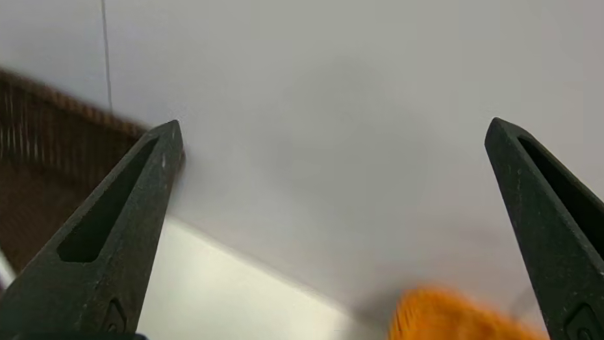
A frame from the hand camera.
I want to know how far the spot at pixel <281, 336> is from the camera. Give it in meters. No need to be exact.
0.38 m
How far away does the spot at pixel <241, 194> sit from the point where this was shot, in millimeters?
401 mm
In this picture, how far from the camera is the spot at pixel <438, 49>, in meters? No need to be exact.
0.26 m
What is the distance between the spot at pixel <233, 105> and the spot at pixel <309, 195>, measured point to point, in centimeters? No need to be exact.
10 cm
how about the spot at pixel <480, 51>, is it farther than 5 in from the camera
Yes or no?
yes
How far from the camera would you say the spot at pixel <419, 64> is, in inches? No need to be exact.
11 in
